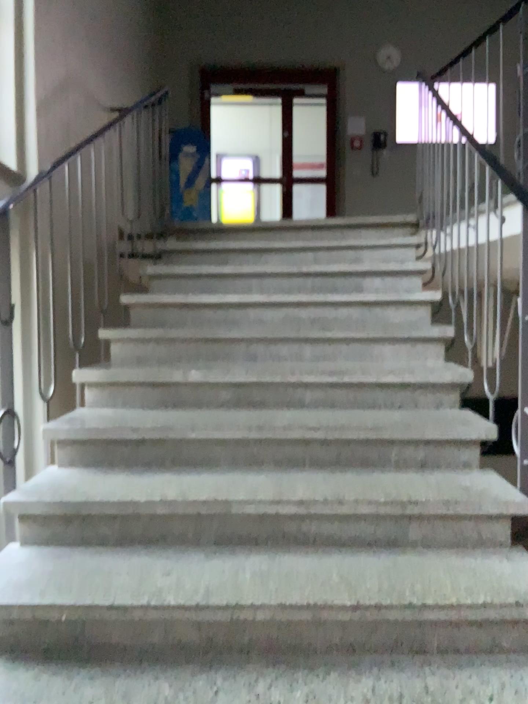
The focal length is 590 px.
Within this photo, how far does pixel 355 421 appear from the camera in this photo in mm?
2152

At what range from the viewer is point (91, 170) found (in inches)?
124

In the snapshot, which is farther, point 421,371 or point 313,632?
point 421,371

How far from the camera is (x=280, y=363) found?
2533 millimetres

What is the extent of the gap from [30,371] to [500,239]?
1.85 m

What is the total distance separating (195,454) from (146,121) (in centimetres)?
228

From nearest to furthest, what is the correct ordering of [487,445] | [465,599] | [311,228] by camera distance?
[465,599] < [487,445] < [311,228]

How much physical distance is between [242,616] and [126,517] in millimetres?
513

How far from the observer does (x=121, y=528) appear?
1.84 meters

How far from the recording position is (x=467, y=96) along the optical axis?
11.3 ft

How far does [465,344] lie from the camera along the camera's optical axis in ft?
7.58

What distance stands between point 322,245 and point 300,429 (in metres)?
1.70

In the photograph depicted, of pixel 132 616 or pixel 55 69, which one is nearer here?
pixel 132 616

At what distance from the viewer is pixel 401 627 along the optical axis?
1543 millimetres

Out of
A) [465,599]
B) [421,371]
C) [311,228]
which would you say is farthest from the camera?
[311,228]

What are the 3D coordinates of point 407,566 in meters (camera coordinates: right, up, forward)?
(0.41, -0.63, 1.66)

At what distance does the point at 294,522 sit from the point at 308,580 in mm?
254

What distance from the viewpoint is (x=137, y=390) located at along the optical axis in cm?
242

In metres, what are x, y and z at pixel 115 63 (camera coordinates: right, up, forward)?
(-1.08, 2.06, 4.32)

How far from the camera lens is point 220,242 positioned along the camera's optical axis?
365 centimetres

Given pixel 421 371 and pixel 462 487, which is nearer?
pixel 462 487

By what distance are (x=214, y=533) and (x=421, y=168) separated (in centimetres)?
208

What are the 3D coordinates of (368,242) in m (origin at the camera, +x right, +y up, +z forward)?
(0.64, 0.62, 3.54)
